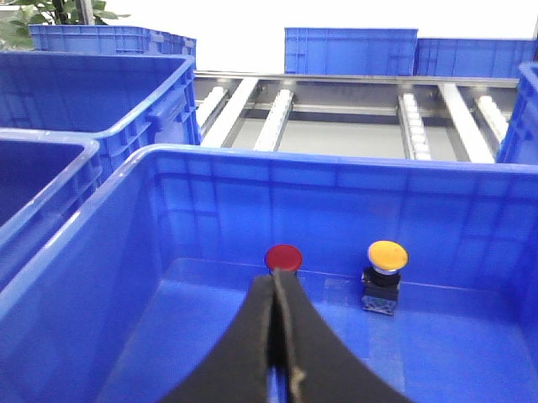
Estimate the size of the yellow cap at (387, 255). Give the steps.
Physical size ≈ 3.7 cm
Edges: (368, 255), (407, 255)
Apparent size = 407 - 368 = 39 px
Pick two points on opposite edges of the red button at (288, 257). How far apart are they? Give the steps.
Physical size ≈ 3.6 cm
Edges: (266, 256), (302, 259)
Apparent size = sqrt((302 - 266)^2 + (259 - 256)^2) = 36 px
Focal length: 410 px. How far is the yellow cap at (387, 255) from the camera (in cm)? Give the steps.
Distance = focal length * physical size / apparent size = 410 * 3.7 / 39 = 38.9 cm
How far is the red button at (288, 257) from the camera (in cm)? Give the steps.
Distance = focal length * physical size / apparent size = 410 * 3.6 / 36 = 41.0 cm
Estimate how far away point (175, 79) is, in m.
0.60
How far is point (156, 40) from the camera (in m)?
1.48
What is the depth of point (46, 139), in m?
0.45
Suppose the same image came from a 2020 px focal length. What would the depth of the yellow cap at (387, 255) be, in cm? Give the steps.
Distance = focal length * physical size / apparent size = 2020 * 3.7 / 39 = 191.6 cm
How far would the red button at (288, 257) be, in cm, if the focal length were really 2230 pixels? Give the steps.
Distance = focal length * physical size / apparent size = 2230 * 3.6 / 36 = 223.0 cm
